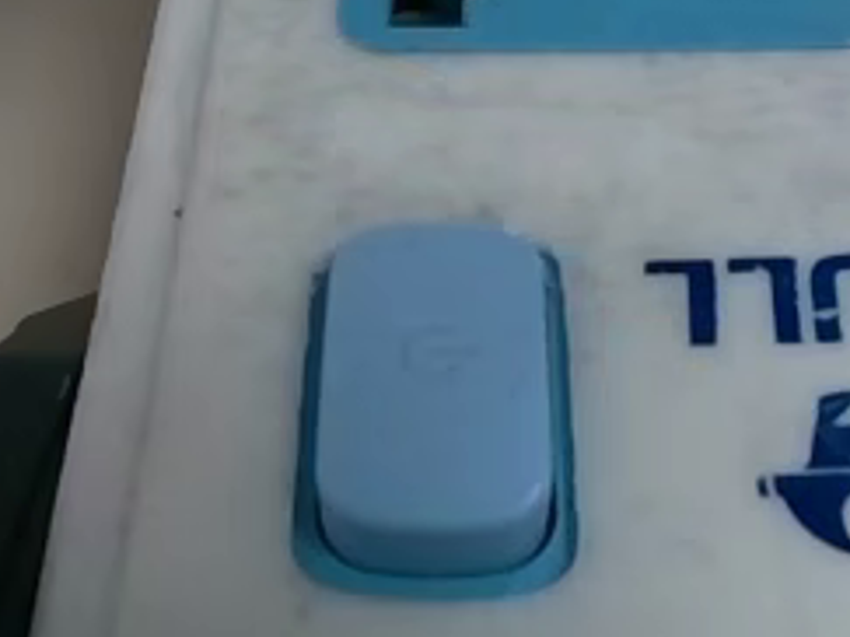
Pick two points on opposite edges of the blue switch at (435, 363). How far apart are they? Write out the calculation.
Actual size: about 1.8 cm
Opposite edges: (435, 225), (435, 596)
Apparent size = 596 - 225 = 371 px
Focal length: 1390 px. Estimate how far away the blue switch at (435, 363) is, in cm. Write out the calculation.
Depth = focal length * actual size / apparent size = 1390 * 1.8 / 371 = 6.7 cm
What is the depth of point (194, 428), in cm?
6.5
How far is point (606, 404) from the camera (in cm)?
6.5
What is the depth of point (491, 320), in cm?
6.4
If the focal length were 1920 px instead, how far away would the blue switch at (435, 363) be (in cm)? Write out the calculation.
Depth = focal length * actual size / apparent size = 1920 * 1.8 / 371 = 9.3 cm
